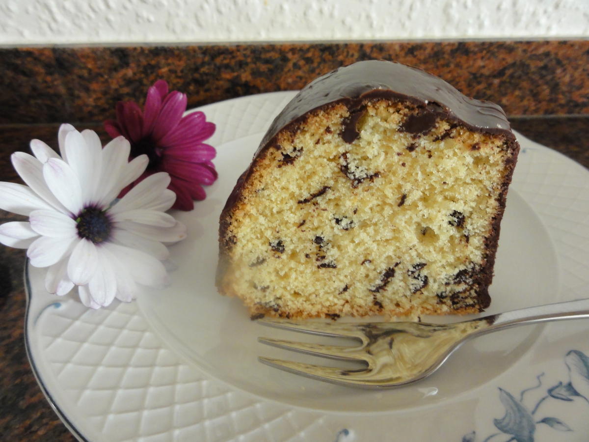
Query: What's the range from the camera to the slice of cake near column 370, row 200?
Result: Estimated at 209 millimeters.
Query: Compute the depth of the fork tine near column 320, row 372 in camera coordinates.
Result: Close to 196 millimeters.
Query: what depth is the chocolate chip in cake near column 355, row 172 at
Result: The depth is 204 millimeters.
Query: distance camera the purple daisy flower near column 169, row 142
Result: Around 249 millimeters.
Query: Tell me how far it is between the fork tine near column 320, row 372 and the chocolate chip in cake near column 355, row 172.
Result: 63 millimeters or so.
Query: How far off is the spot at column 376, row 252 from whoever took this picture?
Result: The spot at column 376, row 252 sits about 219 millimeters away.
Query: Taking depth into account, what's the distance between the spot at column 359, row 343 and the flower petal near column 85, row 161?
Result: Around 109 millimeters.
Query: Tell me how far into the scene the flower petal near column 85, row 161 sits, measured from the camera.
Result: Approximately 214 millimeters.
